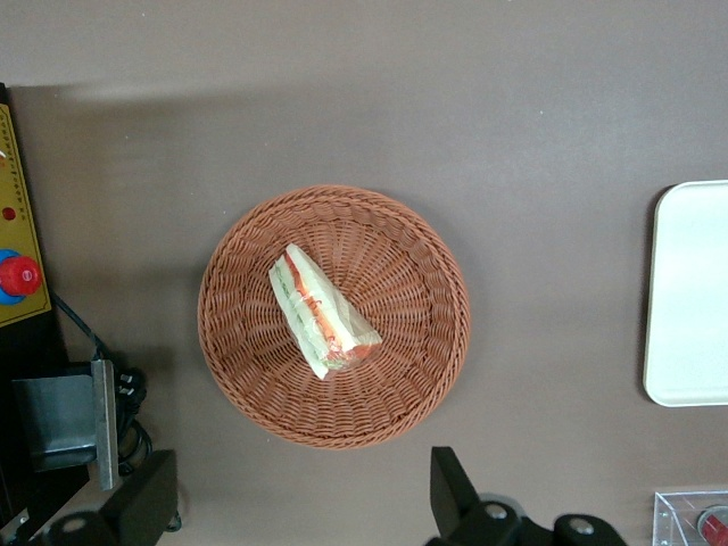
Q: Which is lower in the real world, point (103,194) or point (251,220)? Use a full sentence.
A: The one that's lower is point (103,194).
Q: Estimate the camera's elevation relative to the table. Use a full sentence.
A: The camera is 50.9 centimetres above the table.
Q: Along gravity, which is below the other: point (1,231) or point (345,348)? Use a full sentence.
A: The one that's lower is point (1,231).
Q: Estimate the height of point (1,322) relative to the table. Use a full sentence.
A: Measured up from the table, point (1,322) is at 9.0 centimetres.
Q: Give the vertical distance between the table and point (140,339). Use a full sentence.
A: Point (140,339) is 0.0 centimetres above the table.
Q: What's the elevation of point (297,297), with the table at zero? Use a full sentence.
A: Relative to the table, the height of point (297,297) is 7.9 centimetres.
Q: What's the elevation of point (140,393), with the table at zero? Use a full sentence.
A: Measured up from the table, point (140,393) is at 1.7 centimetres.
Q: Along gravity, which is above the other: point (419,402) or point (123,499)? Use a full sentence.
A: Of point (419,402) and point (123,499), point (123,499) is higher.
